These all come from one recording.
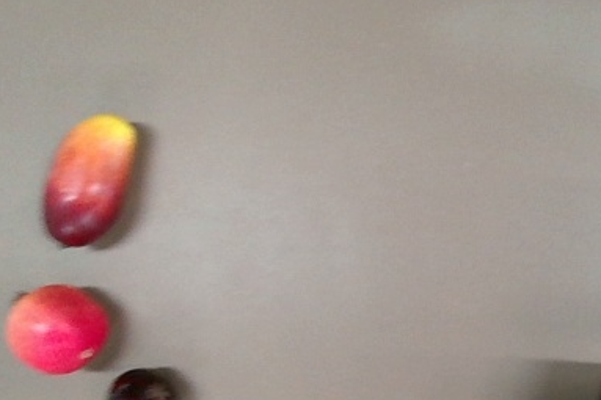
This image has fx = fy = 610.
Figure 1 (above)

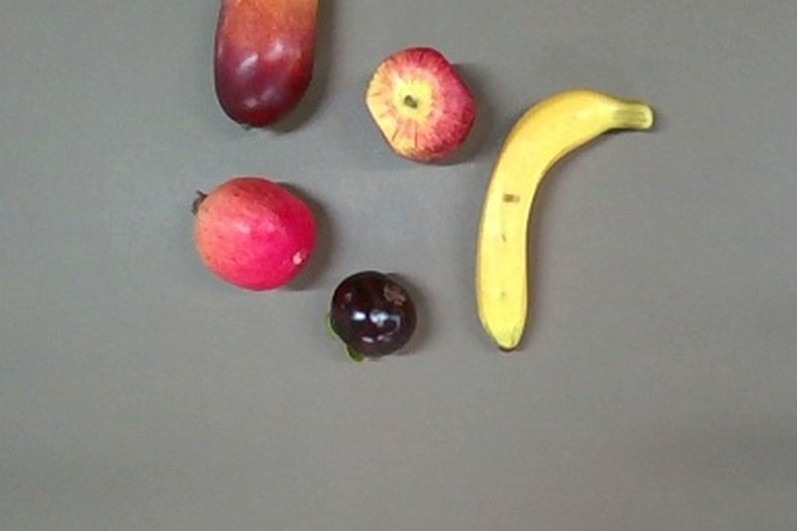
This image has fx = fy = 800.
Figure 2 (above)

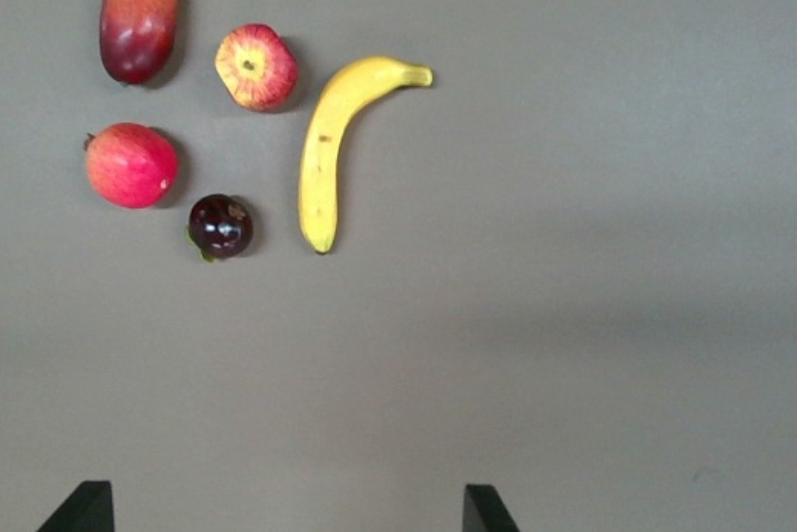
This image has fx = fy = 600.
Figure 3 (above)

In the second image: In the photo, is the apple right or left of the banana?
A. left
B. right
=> A
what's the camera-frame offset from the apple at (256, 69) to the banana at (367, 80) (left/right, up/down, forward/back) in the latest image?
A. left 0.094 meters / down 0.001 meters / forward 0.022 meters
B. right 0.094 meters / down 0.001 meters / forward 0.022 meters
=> B
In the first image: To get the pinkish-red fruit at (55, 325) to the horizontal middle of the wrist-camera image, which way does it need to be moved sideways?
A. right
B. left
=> A
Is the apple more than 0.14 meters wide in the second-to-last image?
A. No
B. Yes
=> A
